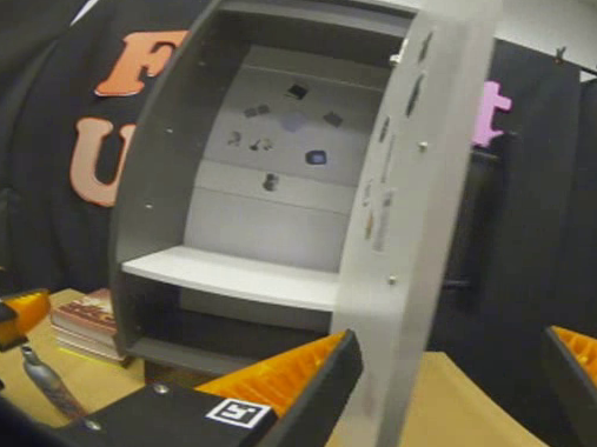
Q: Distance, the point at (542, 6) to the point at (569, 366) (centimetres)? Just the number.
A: 202.2
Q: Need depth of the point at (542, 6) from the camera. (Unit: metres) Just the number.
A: 1.173
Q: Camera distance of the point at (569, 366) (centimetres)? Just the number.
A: 8.7
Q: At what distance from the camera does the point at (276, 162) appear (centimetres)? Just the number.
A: 85.2
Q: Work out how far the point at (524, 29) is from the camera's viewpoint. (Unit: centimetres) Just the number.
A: 118.9
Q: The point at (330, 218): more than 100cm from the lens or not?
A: no
